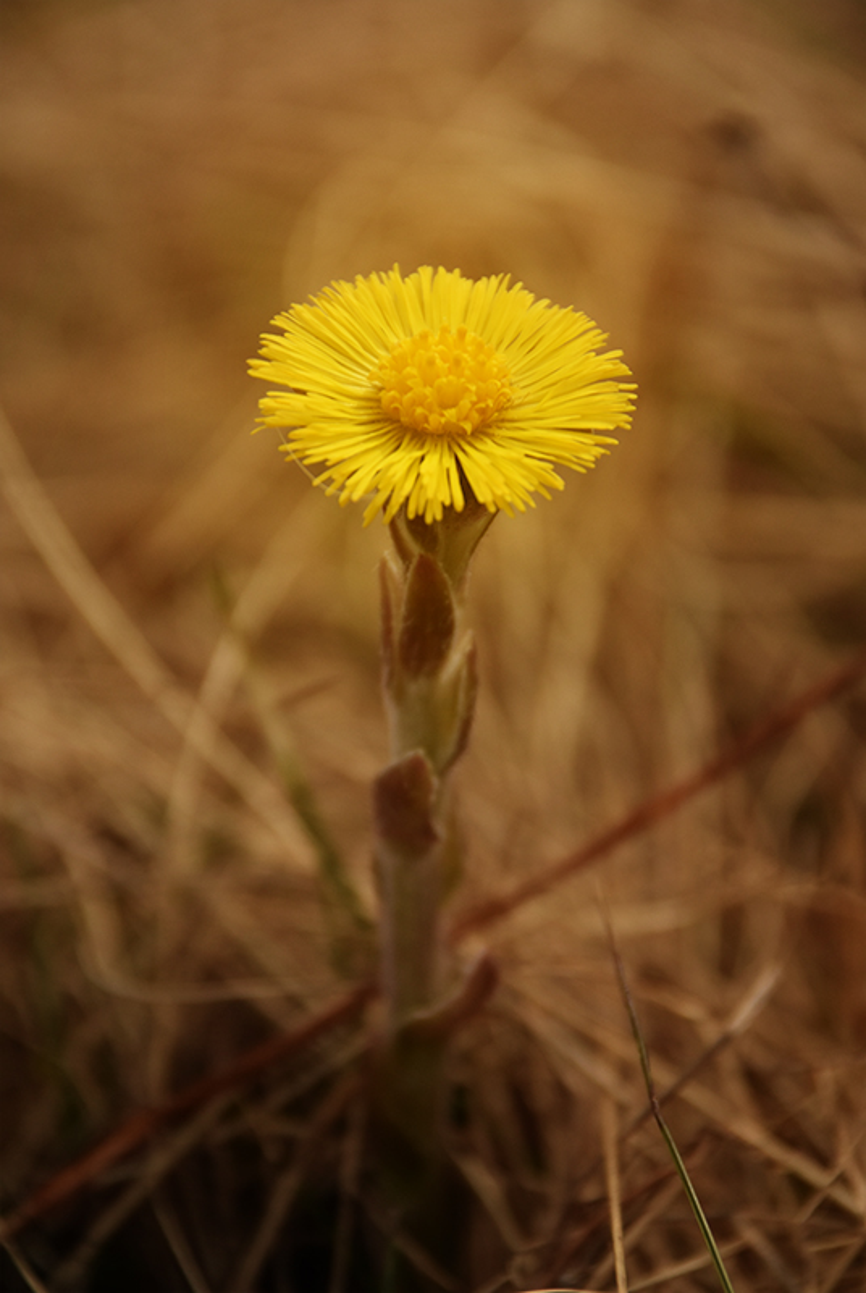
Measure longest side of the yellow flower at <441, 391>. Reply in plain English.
The length of the yellow flower at <441, 391> is about 2.8 cm.
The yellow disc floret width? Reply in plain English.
The true width of the yellow disc floret is 1.0 cm.
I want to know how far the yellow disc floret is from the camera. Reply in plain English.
In this image, the depth of the yellow disc floret is roughly 8.5 cm.
